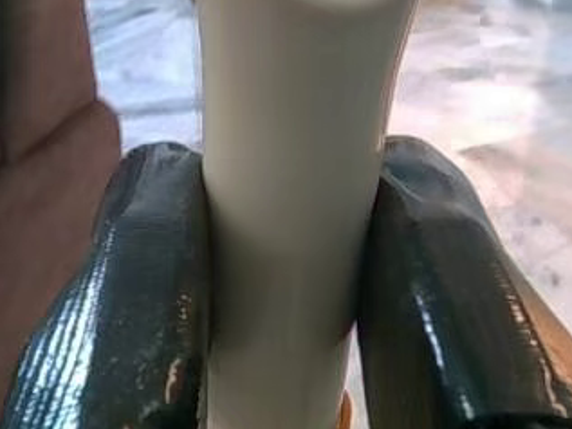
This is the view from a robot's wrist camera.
(1) Depth to the spot at x=341, y=330, please.
A: 3.7 in B: 6.4 in
Solution: A
(2) Please compute the straight-line distance between the spot at x=67, y=26 and the spot at x=20, y=249.
A: 3.8 in B: 2.3 in C: 10.5 in D: 6.3 in
Solution: C
(3) So which is further, the spot at x=217, y=128 or the spot at x=20, y=249?
A: the spot at x=20, y=249 B: the spot at x=217, y=128
Solution: A
(4) How far is the spot at x=329, y=134 from where the picture was taken?
A: 11.5 in B: 5.8 in C: 2.9 in
Solution: C
(5) Is the spot at x=67, y=26 nearer to the camera than the spot at x=235, y=105, or the other way round?
A: the spot at x=67, y=26 B: the spot at x=235, y=105
Solution: B
(6) Is the spot at x=354, y=170 in excess of 8 in from the lens?
A: Yes B: No
Solution: B
